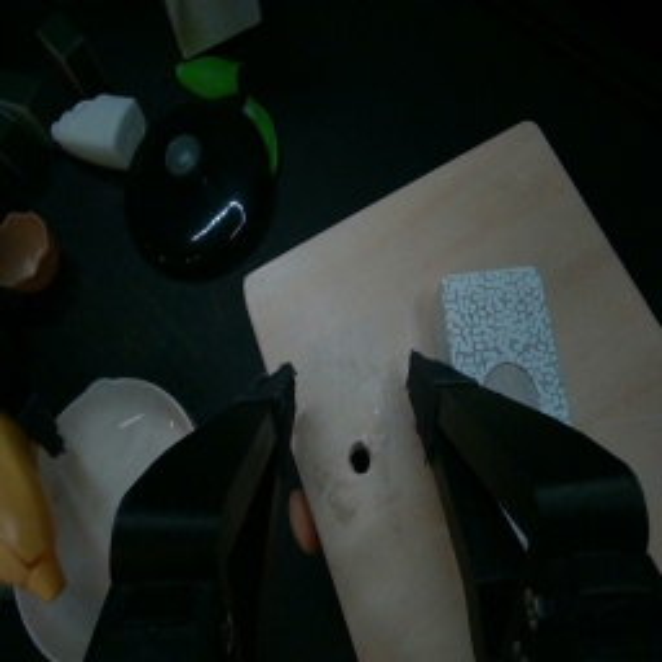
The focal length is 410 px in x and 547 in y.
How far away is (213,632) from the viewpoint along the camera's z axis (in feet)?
0.225

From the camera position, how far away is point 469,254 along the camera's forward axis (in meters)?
0.168

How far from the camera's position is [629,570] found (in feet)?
0.227

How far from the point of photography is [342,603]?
137 mm

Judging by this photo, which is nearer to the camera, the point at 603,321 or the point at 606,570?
the point at 606,570

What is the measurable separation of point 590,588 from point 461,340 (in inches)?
3.03

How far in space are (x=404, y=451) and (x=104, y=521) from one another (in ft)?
0.627

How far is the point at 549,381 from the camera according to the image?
0.132 metres

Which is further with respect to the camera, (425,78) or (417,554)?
(425,78)

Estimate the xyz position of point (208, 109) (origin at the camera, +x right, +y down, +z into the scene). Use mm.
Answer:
(-95, -125, 308)

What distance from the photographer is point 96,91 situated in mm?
334

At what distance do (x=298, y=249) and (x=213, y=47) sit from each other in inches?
9.88

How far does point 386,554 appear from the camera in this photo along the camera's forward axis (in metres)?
0.140

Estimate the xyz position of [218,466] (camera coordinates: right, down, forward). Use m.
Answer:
(-0.023, 0.021, 0.083)

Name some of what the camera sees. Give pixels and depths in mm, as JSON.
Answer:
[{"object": "light wooden board", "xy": [438, 288], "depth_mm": 149}]

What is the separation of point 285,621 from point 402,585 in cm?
11.4

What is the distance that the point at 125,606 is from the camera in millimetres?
68

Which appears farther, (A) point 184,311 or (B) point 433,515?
(A) point 184,311
